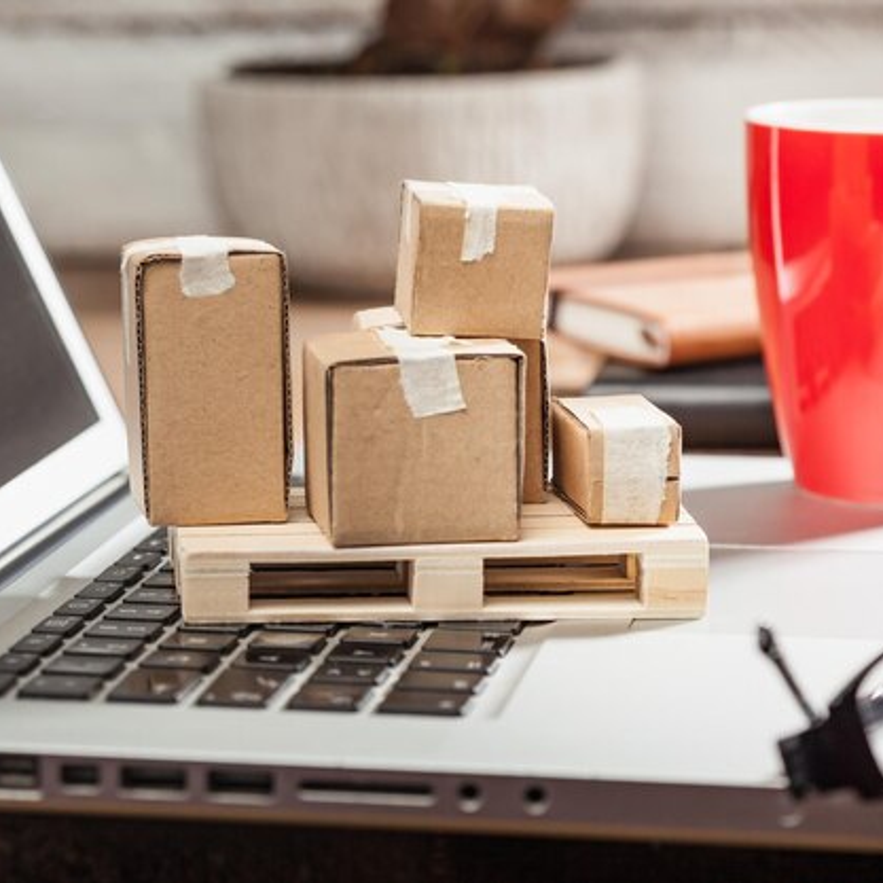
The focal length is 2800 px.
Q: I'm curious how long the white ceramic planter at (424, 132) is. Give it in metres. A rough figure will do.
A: ~0.16 metres
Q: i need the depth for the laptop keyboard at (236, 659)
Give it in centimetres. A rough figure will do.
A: ~60 centimetres
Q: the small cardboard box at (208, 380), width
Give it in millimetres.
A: ~38 millimetres
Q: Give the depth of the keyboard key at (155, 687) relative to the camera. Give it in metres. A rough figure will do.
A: ~0.58 metres
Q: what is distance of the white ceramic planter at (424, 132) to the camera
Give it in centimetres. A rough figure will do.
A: ~103 centimetres
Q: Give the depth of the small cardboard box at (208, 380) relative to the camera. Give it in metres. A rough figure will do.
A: ~0.65 metres
